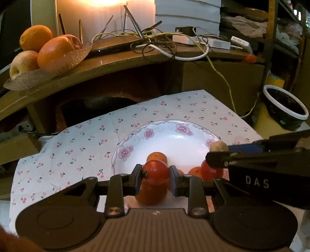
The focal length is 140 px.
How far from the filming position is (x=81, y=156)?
25.3cm

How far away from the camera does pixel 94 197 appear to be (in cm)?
7.7

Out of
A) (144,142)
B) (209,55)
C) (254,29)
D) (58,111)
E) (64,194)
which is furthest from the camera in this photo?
(254,29)

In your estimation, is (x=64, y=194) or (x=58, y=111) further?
(x=58, y=111)

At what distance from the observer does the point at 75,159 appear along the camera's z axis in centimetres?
24.8

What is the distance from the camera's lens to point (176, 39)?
50.5 cm

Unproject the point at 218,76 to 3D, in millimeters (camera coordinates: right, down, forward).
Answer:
(196, -182, 396)

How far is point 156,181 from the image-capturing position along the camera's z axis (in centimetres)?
14.2

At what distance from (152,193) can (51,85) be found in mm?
268

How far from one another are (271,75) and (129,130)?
1.079m

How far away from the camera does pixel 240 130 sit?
0.928 feet

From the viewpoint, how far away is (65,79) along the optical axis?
23.1cm

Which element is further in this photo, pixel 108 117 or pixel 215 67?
pixel 215 67

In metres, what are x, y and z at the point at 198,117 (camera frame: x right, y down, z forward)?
(0.098, -0.040, 0.319)

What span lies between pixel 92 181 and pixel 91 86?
347 mm

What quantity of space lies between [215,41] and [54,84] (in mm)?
541

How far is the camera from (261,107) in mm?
519
